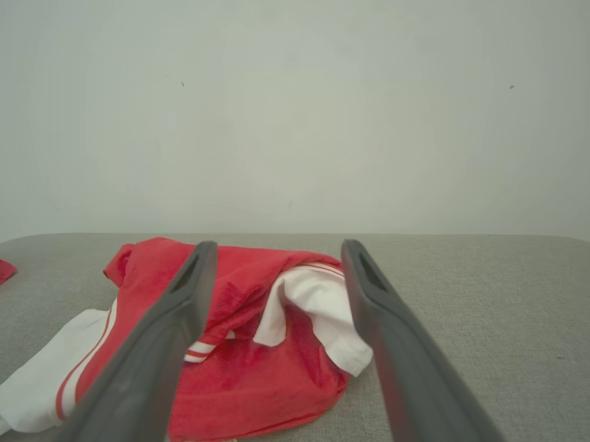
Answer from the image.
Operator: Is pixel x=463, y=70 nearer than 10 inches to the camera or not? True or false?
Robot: False.
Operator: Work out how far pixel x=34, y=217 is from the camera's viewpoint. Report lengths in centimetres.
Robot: It's about 73.5 centimetres away.
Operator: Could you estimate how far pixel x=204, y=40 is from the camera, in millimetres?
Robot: It's about 557 millimetres away.
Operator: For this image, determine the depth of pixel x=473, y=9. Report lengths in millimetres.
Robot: Looks like 489 millimetres.
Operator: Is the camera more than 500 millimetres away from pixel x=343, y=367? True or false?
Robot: False.
